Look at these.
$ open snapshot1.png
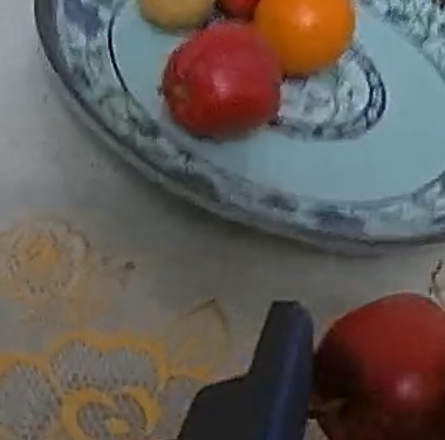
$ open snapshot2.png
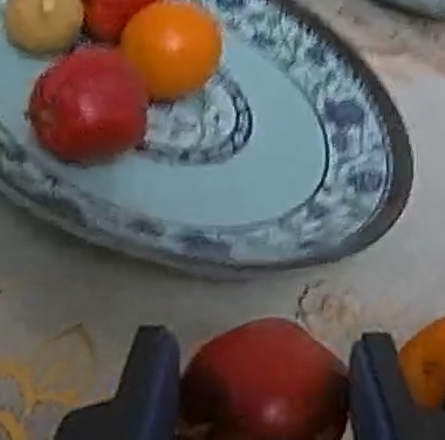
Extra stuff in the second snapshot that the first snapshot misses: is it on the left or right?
Right.
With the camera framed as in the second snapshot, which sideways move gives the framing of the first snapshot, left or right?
Left.
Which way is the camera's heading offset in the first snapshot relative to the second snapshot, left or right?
Left.
